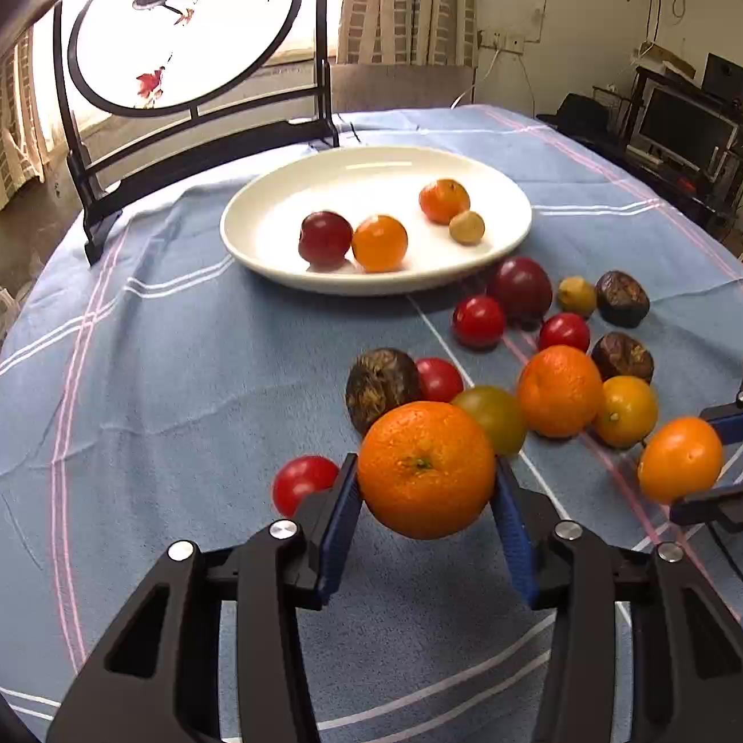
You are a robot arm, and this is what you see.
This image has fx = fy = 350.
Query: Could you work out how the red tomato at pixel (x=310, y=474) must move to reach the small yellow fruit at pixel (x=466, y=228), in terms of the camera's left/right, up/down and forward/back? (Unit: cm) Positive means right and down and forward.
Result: (+7.5, -14.8, +11.6)
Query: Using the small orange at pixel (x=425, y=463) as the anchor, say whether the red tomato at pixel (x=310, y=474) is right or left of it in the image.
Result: left
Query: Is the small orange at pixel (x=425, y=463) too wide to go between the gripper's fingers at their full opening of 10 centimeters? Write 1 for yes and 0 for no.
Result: 0
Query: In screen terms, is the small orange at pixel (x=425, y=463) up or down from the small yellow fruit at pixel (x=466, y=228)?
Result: down
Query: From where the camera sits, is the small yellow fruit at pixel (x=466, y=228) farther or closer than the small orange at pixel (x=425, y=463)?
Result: farther
